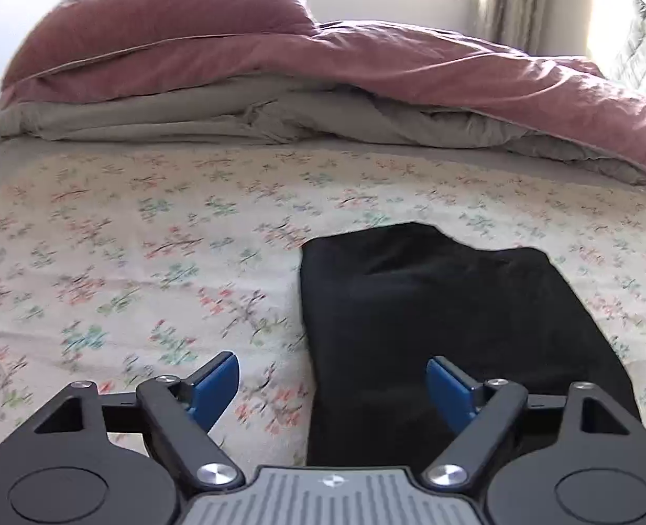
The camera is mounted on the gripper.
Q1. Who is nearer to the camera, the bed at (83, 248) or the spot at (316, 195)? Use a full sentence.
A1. From the camera's viewpoint, the closer of the bed at (83, 248) and the spot at (316, 195) is the bed at (83, 248).

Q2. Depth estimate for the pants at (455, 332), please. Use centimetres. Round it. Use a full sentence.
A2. The depth of the pants at (455, 332) is 28 cm.

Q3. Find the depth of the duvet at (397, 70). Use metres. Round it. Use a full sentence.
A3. Relative to the camera, the duvet at (397, 70) sits at a depth of 0.58 m.

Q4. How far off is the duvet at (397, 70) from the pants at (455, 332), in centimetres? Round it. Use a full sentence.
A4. The straight-line distance between the pants at (455, 332) and the duvet at (397, 70) is 48 cm.

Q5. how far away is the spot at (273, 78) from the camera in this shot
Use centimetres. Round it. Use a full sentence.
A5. Looking through the camera, the spot at (273, 78) is about 58 cm away.

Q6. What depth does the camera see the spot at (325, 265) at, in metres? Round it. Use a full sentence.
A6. The spot at (325, 265) is at a depth of 0.32 m.

